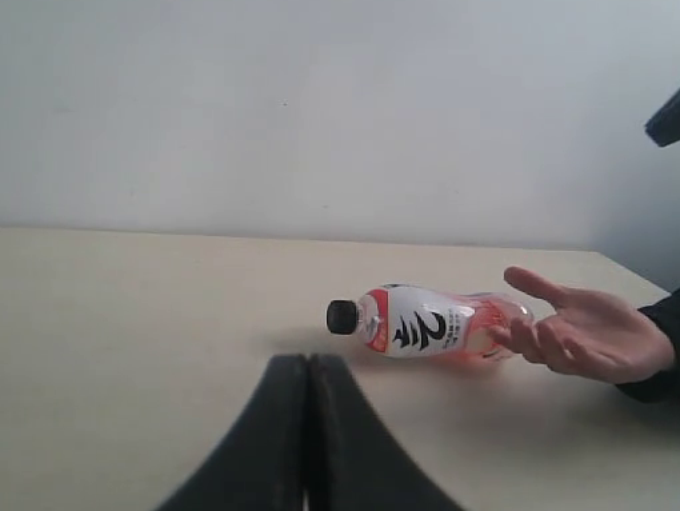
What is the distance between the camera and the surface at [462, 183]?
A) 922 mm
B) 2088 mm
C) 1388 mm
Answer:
A
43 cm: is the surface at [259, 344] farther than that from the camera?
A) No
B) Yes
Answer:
B
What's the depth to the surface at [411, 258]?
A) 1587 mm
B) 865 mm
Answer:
B
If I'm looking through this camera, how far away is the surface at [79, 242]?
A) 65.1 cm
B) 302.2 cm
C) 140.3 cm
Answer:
A
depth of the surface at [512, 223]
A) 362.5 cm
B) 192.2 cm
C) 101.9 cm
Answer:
C
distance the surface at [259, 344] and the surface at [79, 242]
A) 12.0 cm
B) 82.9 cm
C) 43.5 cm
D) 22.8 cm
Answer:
D
